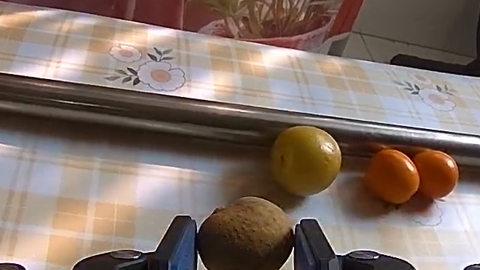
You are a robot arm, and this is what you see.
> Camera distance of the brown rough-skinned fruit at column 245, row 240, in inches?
5.5 inches
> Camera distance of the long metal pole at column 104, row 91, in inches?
14.6 inches
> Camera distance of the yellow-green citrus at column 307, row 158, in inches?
14.1 inches
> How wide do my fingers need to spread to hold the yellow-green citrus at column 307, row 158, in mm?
48 millimetres
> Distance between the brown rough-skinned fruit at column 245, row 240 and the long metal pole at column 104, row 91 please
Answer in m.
0.252 metres
